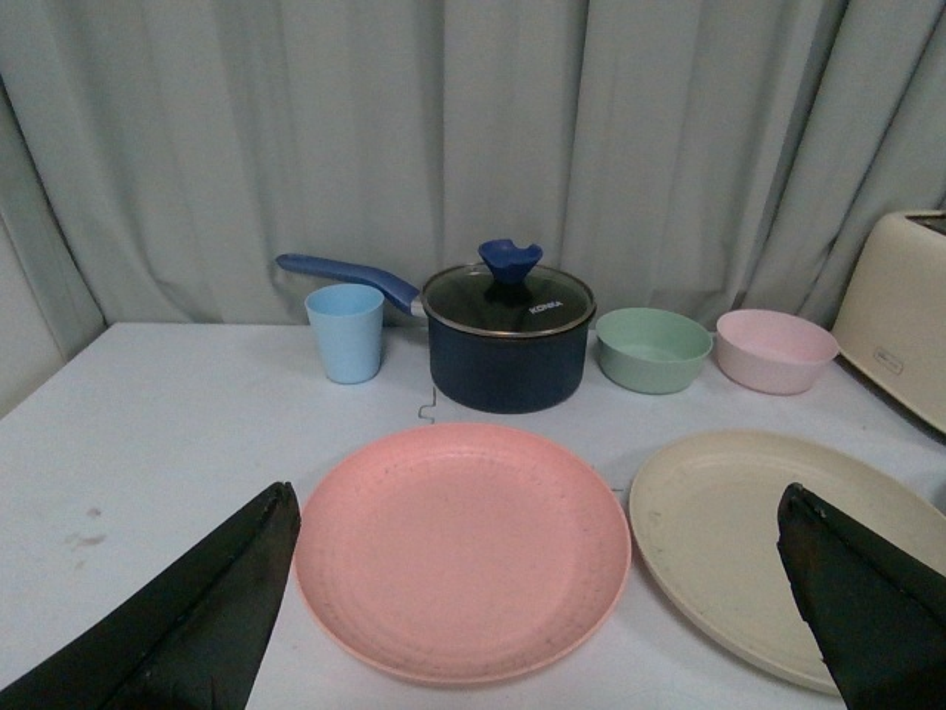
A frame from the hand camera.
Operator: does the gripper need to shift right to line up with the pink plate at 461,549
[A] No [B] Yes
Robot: A
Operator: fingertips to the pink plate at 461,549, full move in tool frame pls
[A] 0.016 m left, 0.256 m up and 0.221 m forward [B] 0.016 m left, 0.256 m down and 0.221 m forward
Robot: B
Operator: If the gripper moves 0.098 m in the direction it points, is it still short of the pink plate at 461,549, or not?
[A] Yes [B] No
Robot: A
